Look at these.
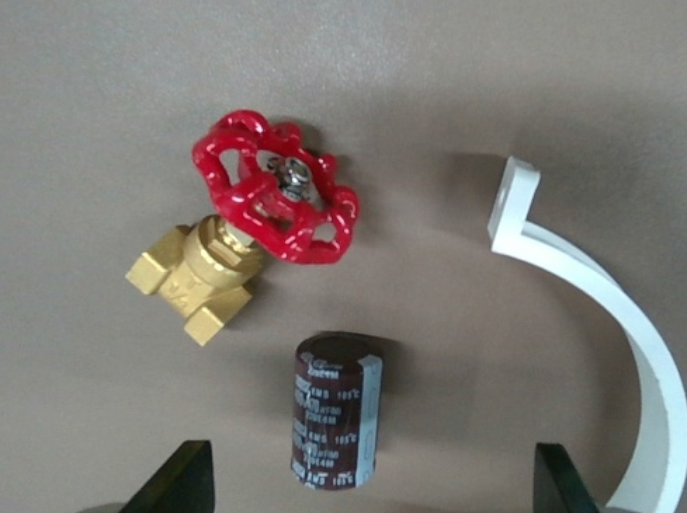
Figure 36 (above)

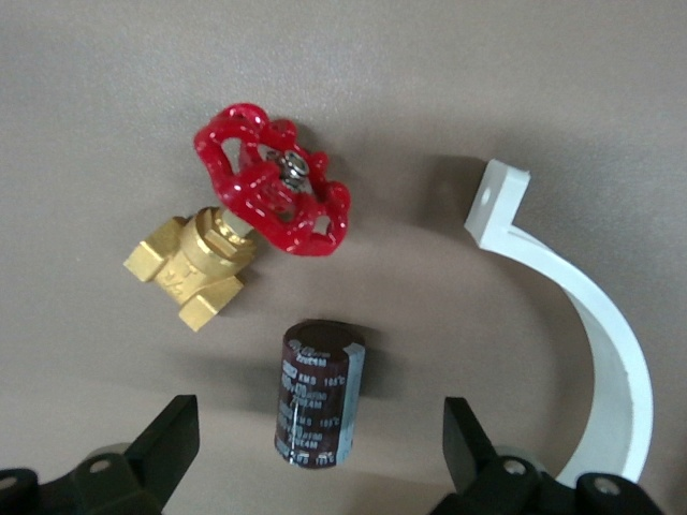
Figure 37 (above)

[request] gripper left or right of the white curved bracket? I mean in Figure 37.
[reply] Left.
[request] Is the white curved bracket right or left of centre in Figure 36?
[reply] Right.
